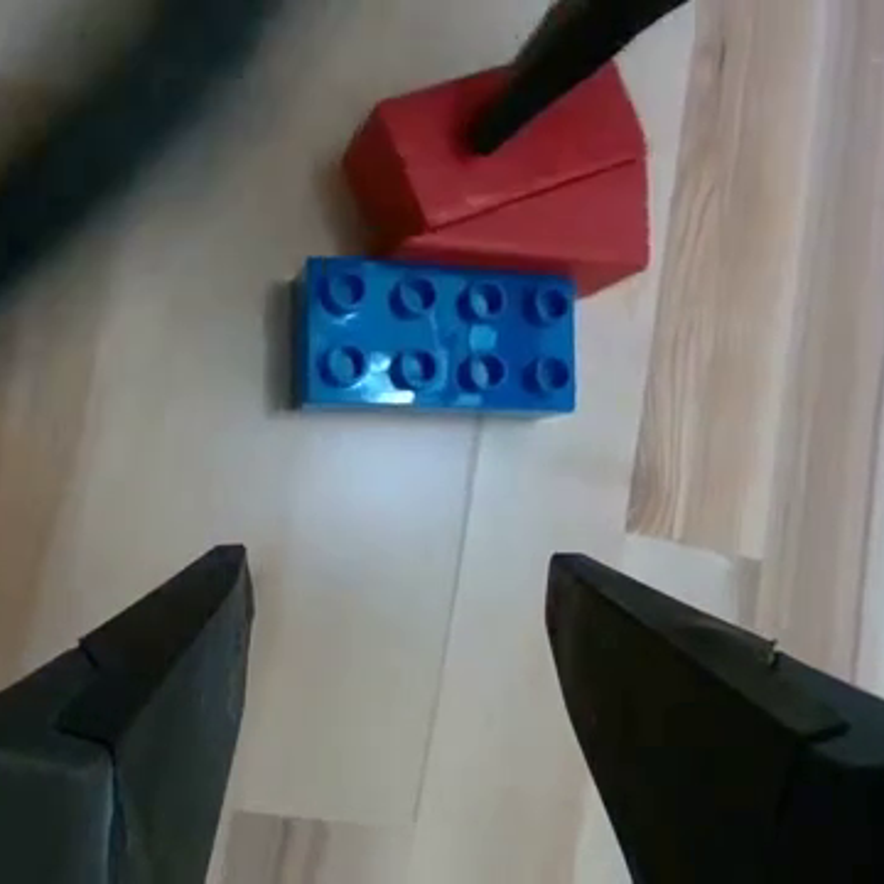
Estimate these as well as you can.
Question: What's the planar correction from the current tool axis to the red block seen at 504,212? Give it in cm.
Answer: Shift 2.7 centimeters right and 4.2 centimeters up.

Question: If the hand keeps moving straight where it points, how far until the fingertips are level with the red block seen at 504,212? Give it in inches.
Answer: Still 3.5 inches.

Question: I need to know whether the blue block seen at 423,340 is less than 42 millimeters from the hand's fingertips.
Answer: no

